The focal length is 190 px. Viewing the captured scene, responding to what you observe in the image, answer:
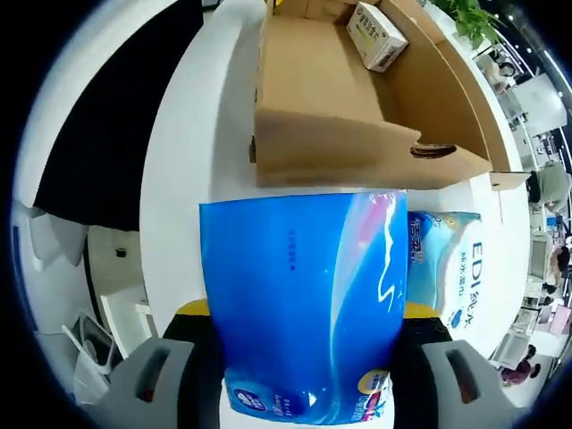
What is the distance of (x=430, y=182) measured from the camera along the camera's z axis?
0.122 metres

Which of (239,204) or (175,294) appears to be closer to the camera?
(239,204)

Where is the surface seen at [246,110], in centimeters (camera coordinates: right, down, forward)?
(-4.6, -9.3, 13.8)

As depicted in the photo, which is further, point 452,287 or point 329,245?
point 452,287

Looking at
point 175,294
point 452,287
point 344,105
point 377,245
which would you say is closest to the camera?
point 377,245

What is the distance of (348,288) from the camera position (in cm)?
6.3

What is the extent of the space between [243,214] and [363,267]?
4.8cm

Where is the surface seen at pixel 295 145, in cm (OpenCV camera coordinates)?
(-0.2, -2.7, 6.7)

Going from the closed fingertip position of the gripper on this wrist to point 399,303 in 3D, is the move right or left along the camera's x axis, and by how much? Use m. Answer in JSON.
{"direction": "right", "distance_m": 0.028}

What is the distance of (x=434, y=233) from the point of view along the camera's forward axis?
100mm

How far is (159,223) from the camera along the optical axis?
0.119m

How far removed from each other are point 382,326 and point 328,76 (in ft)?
0.687

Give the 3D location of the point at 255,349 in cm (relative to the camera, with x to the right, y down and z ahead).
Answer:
(-1.8, 5.3, 6.2)

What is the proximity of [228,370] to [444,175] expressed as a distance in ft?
0.561

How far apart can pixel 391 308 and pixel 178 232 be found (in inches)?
5.65

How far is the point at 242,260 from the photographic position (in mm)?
67

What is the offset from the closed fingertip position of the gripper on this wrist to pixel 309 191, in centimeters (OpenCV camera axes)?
(-0.4, -7.5, 1.3)

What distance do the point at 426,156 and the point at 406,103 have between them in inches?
4.95

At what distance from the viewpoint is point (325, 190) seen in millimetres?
143

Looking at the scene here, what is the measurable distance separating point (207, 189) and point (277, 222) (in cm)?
9.0

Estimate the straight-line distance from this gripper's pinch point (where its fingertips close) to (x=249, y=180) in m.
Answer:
0.097

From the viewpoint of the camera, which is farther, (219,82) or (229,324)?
(219,82)

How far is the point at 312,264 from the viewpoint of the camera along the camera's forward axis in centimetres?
6.4

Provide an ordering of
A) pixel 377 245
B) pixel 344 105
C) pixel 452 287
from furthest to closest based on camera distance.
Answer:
1. pixel 344 105
2. pixel 452 287
3. pixel 377 245

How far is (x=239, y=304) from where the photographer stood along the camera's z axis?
0.215 ft

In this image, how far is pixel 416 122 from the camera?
142 mm

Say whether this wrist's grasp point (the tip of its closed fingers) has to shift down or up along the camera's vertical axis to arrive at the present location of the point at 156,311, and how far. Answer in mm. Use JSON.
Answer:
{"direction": "down", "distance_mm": 23}
